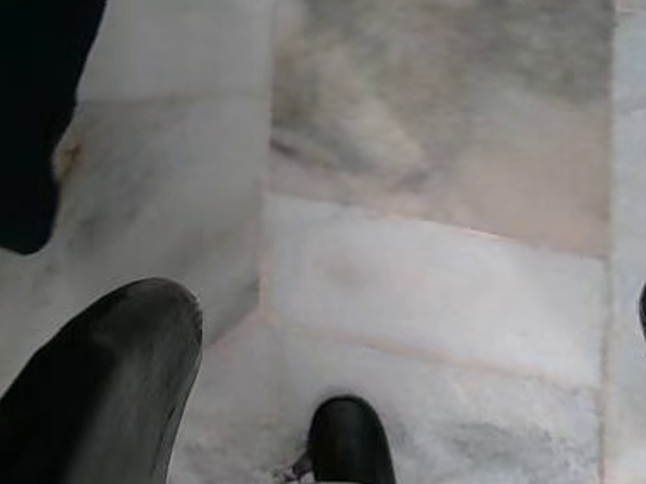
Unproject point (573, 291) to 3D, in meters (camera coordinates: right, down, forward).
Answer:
(0.217, 0.043, 0.596)

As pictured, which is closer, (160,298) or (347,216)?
(160,298)

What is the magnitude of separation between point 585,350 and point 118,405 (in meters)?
0.583

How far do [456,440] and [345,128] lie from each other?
294 mm

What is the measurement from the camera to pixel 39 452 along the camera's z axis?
6.0cm

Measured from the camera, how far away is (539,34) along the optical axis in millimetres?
625

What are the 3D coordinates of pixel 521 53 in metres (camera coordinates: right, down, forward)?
(0.176, -0.166, 0.625)

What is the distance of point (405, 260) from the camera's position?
610mm

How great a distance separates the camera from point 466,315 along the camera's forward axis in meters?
0.601

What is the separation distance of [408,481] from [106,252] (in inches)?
13.47

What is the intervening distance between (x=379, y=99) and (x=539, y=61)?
0.144m

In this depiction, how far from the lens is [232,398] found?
608mm

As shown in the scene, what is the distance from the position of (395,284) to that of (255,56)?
0.805 ft

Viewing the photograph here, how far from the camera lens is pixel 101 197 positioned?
64.0 cm

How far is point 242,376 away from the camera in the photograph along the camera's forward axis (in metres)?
0.609

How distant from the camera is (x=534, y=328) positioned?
59.5 centimetres

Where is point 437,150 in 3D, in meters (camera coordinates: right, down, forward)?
(0.102, -0.081, 0.620)

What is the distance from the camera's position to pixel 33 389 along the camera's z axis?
0.224 feet

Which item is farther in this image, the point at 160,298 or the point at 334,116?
the point at 334,116

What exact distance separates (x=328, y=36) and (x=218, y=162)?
153mm
